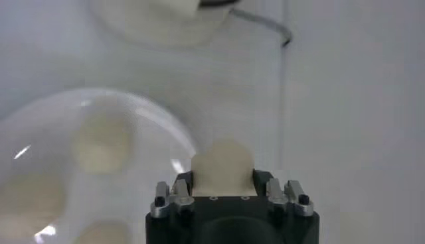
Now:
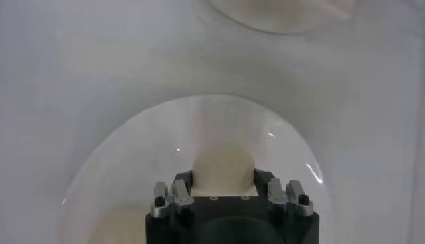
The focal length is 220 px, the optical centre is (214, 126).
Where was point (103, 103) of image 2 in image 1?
[9, 94]
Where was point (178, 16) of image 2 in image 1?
[80, 32]
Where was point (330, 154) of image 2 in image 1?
[207, 138]
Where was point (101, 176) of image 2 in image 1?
[1, 149]
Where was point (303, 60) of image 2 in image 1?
[185, 68]
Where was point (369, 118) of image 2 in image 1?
[239, 112]
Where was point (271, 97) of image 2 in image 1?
[157, 95]
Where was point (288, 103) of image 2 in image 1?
[172, 100]
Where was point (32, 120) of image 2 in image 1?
out of view
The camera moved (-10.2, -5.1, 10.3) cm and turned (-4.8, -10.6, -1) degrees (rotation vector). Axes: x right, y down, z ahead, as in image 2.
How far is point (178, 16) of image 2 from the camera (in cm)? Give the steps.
Same point in image 1: (80, 32)
Lens distortion: small
Corrected for the turn = (80, 32) rotated by (4.8, 10.6, 1) degrees = (128, 17)
Shift in x = 128 - 178 = -50 px
Pixels from centre = 128 - 214 = -86 px
Depth = (focal length * move right - pixels from centre * move ahead) / shift = (220 * (-10.2) - (-86) * 10.3) / (-50) = (-2244 - (-885.8)) / (-50) = -1358.2 / (-50) = 27.2 cm
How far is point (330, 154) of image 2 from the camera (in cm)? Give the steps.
Same point in image 1: (207, 138)
Lens distortion: small
Corrected for the turn = (207, 138) rotated by (4.8, 10.6, 1) degrees = (248, 120)
Shift in x = 248 - 330 = -82 px
Pixels from centre = 248 - 214 = 34 px
Depth = (focal length * move right - pixels from centre * move ahead) / shift = (220 * (-10.2) - 34 * 10.3) / (-82) = (-2244 - 350.2) / (-82) = -2594.2 / (-82) = 31.6 cm
